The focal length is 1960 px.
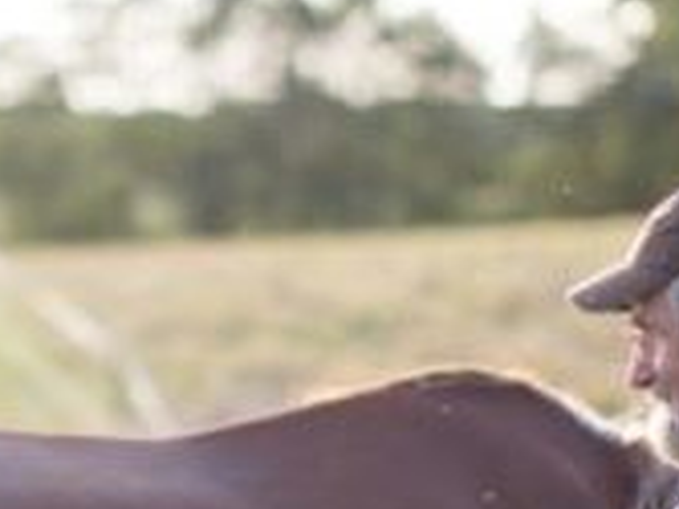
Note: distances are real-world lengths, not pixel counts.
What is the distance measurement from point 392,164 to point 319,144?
3.79 m

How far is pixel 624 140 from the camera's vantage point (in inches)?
1929

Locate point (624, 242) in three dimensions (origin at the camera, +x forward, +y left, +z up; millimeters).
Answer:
(21783, -3033, 121)

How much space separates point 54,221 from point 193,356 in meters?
51.8

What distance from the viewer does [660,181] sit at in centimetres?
4598

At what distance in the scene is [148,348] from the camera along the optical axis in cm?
1634

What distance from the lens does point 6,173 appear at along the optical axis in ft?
249

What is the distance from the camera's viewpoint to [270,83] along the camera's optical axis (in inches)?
3025

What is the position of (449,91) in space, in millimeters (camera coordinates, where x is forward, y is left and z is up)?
(74077, -3973, 6008)

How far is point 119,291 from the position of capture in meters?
21.8

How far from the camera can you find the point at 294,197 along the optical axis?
6603cm

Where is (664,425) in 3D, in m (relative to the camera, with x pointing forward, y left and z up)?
(3.01, -0.48, -0.26)

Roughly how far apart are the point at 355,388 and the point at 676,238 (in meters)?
1.79

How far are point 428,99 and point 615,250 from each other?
5038cm

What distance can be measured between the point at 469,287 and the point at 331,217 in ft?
146

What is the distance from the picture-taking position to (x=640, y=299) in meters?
2.98

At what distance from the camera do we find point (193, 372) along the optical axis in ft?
48.4

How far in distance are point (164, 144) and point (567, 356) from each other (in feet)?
193
